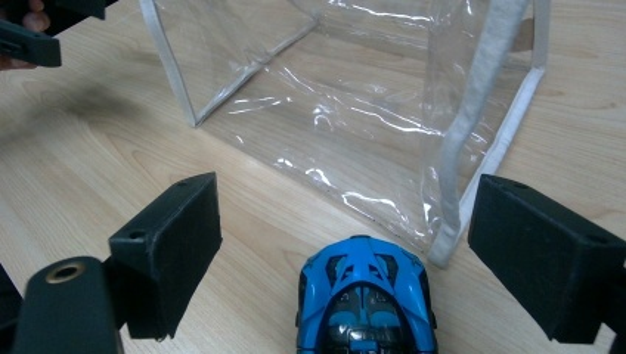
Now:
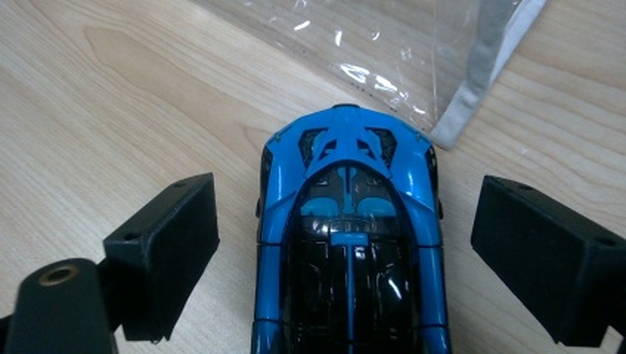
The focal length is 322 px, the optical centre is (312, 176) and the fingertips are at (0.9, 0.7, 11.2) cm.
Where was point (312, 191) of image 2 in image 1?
[336, 305]
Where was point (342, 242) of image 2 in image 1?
[359, 348]
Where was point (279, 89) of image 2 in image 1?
[310, 220]
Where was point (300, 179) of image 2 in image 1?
[327, 296]
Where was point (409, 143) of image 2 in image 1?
[407, 267]
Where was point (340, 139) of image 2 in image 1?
[356, 264]
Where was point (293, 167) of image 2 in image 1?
[322, 287]
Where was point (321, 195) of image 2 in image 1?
[343, 309]
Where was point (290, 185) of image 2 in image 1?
[320, 301]
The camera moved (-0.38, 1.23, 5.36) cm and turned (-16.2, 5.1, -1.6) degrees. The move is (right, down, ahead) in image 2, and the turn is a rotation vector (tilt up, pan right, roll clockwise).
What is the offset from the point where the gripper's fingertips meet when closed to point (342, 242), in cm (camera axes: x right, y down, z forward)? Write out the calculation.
Match in image 1: (359, 348)
Lens distortion: small
With the camera's turn undone = (359, 348) rotated by (16.2, -5.1, 1.6) degrees = (324, 244)
Shift in x = 324 - 342 = -18 px
Pixels from centre = 324 - 312 = 12 px
Depth = (focal length * move right - pixels from centre * move ahead) / shift = (322 * (-0.38) - 12 * 5.36) / (-18) = (-122.36 - 64.32) / (-18) = -186.68 / (-18) = 10.4 cm
Right of the camera = (x - centre x) * depth / focal length = (342 - 312) * 10.4 / 322 = 1.0 cm
Down from the camera = (y - centre y) * depth / focal length = (242 - 176) * 10.4 / 322 = 2.1 cm
From the fingertips = (right, down, depth) - fingertips = (1.0, 2.1, 10.4) - (0.9, 0.7, 11.2) = (0.1, 1.4, -0.8) cm
Would closing now pinch that exact spot? maybe
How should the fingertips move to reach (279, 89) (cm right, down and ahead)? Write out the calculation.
Match in image 1: (310, 220)
Lens distortion: small
With the camera's turn undone = (310, 220) rotated by (16.2, -5.1, 1.6) degrees = (281, 128)
Shift in y = 128 - 89 = 39 px
Pixels from centre = 128 - 176 = -48 px
Depth = (focal length * move down - pixels from centre * move ahead) / shift = (322 * 1.23 - (-48) * 5.36) / 39 = (396.06 - (-257.28)) / 39 = 653.34 / 39 = 16.8 cm
Right of the camera = (x - centre x) * depth / focal length = (279 - 312) * 16.8 / 322 = -1.7 cm
Down from the camera = (y - centre y) * depth / focal length = (89 - 176) * 16.8 / 322 = -4.5 cm
From the fingertips = (right, down, depth) - fingertips = (-1.7, -4.5, 16.8) - (0.9, 0.7, 11.2) = (-2.6, -5.2, 5.6) cm
Would closing now pinch that exact spot? no
